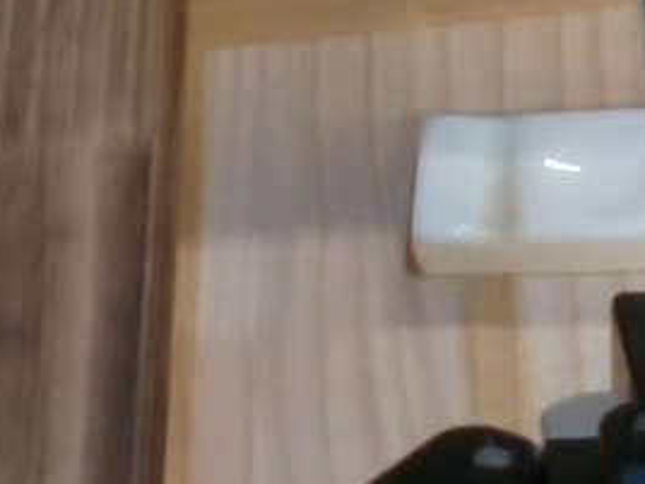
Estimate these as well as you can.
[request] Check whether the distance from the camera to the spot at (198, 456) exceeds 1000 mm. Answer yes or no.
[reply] no
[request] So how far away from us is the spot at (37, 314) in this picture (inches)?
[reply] Estimated at 12.0 in.
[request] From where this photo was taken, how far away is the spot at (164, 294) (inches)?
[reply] It's about 12.2 in away.
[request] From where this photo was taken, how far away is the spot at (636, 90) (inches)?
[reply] Estimated at 16.3 in.
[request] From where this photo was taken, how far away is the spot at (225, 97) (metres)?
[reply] Roughly 0.444 m from the viewpoint.
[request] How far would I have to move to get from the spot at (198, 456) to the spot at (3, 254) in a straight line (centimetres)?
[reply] About 11.1 cm.
